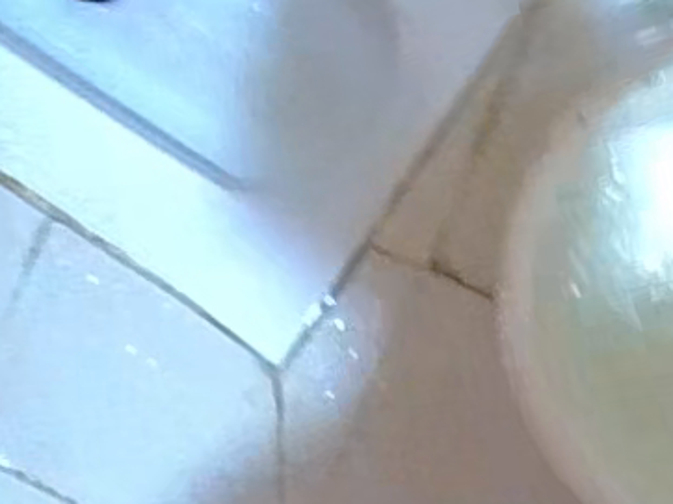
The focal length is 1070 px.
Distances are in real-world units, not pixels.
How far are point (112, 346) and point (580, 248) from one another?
379 mm

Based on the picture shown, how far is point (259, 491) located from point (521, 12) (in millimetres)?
434

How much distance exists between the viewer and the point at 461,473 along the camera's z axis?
853 mm

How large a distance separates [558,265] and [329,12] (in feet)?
0.904

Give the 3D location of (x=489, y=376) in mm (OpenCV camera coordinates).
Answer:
(119, 97, 845)

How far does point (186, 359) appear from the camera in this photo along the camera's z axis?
856 millimetres

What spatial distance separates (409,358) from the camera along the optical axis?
848mm

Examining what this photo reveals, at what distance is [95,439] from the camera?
0.871m

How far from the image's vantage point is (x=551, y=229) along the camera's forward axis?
838mm

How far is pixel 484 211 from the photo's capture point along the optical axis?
838 mm

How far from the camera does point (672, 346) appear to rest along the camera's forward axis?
0.830m

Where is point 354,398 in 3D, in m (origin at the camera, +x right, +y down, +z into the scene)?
(0.014, 0.117, 0.859)

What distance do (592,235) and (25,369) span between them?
0.470 m

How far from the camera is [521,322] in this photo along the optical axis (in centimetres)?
84.1

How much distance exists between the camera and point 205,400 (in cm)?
86.1

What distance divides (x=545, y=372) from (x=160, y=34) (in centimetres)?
47.8

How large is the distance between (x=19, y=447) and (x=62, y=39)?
1.199 ft

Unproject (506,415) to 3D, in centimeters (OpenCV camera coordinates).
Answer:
(13.2, 12.7, 84.5)
